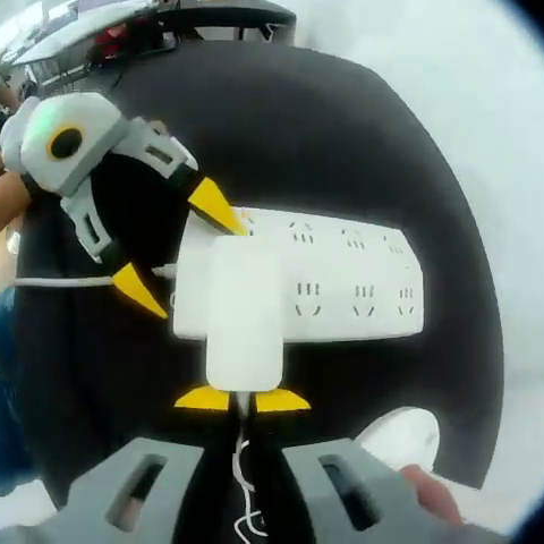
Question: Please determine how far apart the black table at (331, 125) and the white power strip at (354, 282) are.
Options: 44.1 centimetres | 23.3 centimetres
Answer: 23.3 centimetres

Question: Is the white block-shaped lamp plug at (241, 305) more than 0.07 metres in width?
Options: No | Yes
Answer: No

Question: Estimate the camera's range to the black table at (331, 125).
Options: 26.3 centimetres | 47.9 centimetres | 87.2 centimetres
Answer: 26.3 centimetres

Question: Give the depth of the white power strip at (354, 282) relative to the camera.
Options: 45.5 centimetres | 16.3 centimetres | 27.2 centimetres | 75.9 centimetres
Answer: 16.3 centimetres

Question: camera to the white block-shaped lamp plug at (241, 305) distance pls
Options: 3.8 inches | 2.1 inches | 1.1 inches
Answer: 3.8 inches

